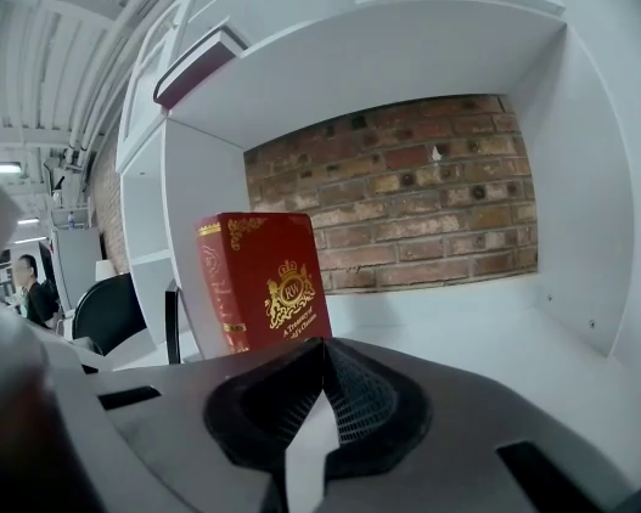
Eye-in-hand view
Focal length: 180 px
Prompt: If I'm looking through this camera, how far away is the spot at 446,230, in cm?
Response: 39.5cm

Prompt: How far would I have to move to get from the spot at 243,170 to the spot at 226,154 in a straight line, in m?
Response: 0.065m

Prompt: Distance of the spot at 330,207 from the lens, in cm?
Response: 48.1cm

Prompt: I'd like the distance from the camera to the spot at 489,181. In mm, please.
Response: 334mm

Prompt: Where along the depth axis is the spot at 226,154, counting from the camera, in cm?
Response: 39.0cm

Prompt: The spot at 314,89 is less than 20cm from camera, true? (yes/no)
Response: no

